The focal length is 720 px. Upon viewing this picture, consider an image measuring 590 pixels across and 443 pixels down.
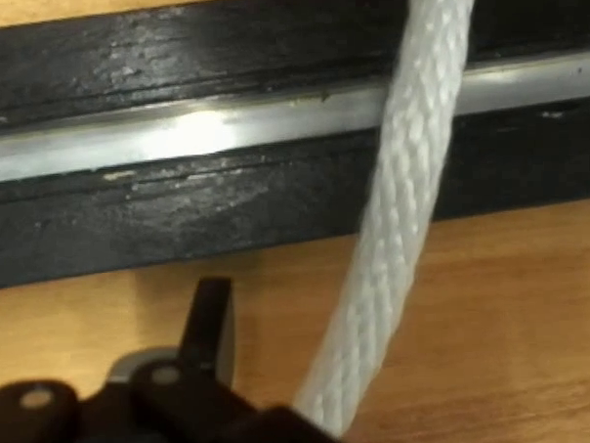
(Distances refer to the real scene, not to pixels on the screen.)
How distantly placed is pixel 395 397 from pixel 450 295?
39 millimetres

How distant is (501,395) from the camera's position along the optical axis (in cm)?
24.2

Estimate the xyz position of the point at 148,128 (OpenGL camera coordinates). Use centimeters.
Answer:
(-3.8, 2.4, -18.9)

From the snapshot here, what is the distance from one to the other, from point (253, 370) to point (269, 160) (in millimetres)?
82

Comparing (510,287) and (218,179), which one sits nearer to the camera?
(218,179)

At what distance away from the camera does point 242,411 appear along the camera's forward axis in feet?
0.346

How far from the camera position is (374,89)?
19.3 centimetres

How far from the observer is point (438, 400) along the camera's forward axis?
0.789 feet

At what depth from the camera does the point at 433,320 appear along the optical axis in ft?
0.797

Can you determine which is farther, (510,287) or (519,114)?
(510,287)

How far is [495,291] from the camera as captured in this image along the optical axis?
245mm

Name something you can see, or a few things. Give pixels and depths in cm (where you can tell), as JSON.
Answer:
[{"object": "white rope", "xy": [413, 148]}, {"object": "black bar", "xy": [215, 217], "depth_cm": 18.8}]

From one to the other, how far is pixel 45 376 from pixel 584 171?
0.178m

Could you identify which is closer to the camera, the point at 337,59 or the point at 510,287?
the point at 337,59

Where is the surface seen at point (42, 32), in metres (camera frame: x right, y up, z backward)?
(-0.066, 0.049, -0.189)

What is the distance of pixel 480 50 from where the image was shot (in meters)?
0.196

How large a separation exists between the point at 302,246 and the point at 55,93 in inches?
3.75

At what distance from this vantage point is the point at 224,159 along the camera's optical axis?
0.189m
